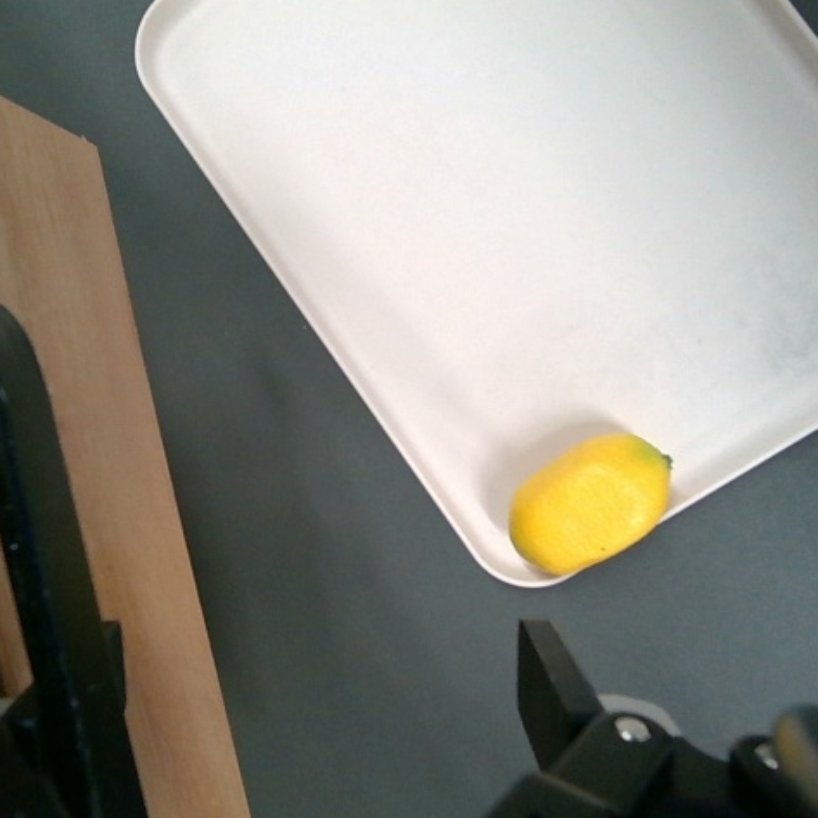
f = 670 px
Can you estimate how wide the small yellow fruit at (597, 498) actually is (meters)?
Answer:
Around 0.049m, I'd say.
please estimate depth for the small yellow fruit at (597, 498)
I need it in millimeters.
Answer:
I'd estimate 302mm.
